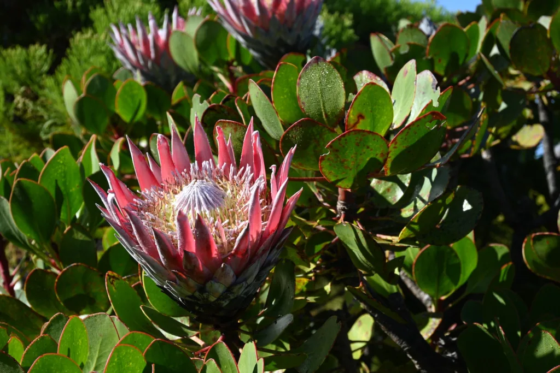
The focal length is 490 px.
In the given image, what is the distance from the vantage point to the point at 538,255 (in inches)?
31.7

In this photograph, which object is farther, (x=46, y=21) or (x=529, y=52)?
(x=46, y=21)

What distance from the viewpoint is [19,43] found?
4.60 meters

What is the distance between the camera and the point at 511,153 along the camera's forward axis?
2.06 metres

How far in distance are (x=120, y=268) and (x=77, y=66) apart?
2.27 m

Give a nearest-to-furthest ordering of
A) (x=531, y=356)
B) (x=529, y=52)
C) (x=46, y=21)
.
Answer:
(x=531, y=356) < (x=529, y=52) < (x=46, y=21)

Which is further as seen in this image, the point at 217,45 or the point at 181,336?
the point at 217,45

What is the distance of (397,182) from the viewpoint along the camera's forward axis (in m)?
0.78

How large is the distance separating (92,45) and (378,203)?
8.90ft

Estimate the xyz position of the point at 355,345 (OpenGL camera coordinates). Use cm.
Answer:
(17, -37, -112)

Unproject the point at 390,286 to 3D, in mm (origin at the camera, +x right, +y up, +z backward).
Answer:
(196, -178, -866)

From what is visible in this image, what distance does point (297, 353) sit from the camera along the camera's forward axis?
63 centimetres

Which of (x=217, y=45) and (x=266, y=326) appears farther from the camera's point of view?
(x=217, y=45)

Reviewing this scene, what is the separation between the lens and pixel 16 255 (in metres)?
2.69

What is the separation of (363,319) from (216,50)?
0.77 meters

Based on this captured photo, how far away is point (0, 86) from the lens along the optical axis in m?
3.10

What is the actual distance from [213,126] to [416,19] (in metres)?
5.17

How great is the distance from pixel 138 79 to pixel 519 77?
3.60 feet

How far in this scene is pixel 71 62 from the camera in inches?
120

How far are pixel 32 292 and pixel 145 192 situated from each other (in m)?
0.30

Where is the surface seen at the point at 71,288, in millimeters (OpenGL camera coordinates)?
(-339, -167, -793)

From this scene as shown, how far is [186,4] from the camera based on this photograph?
152 inches

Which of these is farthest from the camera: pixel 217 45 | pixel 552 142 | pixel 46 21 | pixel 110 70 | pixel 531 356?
pixel 46 21
